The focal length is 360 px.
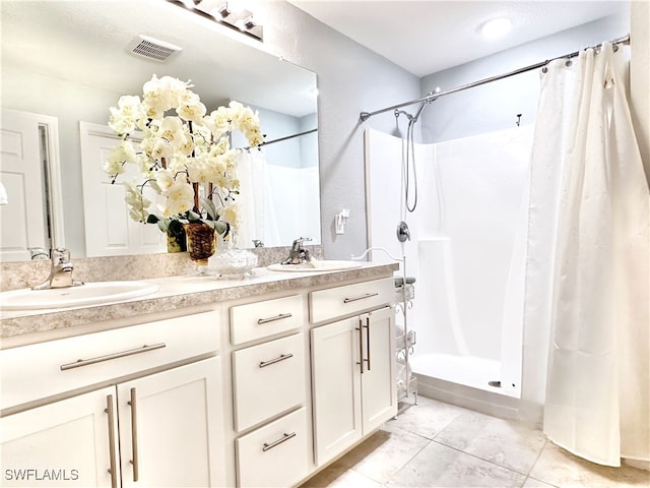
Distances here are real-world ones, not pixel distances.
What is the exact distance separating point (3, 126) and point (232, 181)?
0.73 m

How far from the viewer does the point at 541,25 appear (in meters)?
2.23

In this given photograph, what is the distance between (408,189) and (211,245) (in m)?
1.74

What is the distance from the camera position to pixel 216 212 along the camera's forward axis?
1532mm

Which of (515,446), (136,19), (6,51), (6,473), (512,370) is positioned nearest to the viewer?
(6,473)

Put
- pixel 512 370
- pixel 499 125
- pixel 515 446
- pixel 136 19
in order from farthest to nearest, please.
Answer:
pixel 499 125, pixel 512 370, pixel 515 446, pixel 136 19

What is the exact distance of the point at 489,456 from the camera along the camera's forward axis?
1688 millimetres

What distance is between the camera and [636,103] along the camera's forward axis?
1594 mm

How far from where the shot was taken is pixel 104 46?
1.36 m

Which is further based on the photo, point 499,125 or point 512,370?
point 499,125

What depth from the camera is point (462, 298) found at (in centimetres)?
276

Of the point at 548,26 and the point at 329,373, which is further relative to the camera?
the point at 548,26

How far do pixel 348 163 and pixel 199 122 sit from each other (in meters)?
1.11

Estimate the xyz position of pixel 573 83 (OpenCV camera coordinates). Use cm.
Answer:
(129, -83, 187)

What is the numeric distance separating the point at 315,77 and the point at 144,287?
60.5 inches

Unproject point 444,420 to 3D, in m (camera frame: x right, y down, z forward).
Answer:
(0.67, 0.99, 2.03)

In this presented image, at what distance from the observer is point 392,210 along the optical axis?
260 centimetres

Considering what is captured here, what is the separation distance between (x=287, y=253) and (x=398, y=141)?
4.24ft

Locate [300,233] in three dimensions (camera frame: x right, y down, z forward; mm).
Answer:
(-141, -61, 2039)

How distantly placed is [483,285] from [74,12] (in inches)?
108

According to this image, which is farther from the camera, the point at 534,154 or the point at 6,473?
the point at 534,154

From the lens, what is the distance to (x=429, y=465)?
1644 millimetres

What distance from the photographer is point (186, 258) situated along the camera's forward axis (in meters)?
1.54
